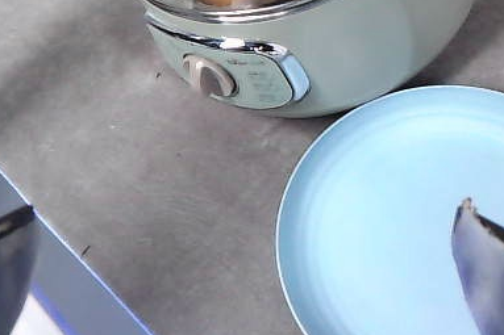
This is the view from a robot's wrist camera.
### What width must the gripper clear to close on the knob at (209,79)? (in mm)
40 mm wide.

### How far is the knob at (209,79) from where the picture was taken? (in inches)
Maybe 15 in.

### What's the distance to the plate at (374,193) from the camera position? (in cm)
Estimated at 40 cm.

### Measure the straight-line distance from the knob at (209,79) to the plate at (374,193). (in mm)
Around 135 mm.

